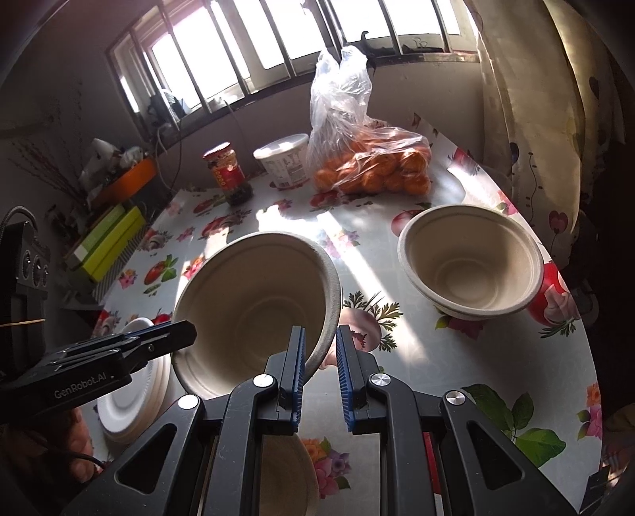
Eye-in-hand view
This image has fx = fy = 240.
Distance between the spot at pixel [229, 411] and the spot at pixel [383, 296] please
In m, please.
0.193 m.

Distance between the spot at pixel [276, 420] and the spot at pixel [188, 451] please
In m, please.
0.029 m.

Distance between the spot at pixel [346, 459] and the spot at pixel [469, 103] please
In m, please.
0.743 m.

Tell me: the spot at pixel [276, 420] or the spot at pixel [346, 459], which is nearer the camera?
The spot at pixel [276, 420].

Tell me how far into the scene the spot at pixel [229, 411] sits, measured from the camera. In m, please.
0.062 m.

